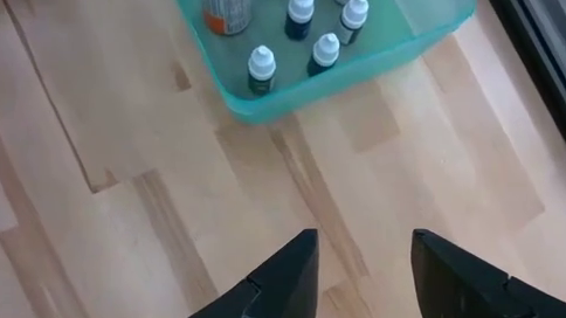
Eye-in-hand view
Question: Rotating the image by a half turn, which half holds the green tray near (x=421, y=5), left or right?
Answer: left

Question: Splitting the photo down the middle, which half would be wrong to throw away if the part of the green tray near (x=421, y=5) is needed, right or left?
Answer: right

